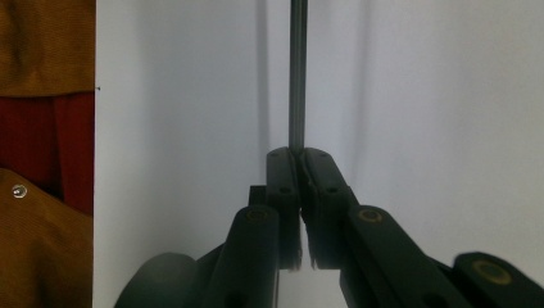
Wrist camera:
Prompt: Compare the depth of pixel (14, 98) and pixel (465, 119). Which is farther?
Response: pixel (14, 98)

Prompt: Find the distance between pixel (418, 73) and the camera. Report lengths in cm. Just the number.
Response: 15.6

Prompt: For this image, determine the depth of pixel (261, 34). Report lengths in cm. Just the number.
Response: 15.9

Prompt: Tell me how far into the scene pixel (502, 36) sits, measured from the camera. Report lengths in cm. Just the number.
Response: 15.3

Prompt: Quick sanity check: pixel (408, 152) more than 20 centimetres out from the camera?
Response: nope

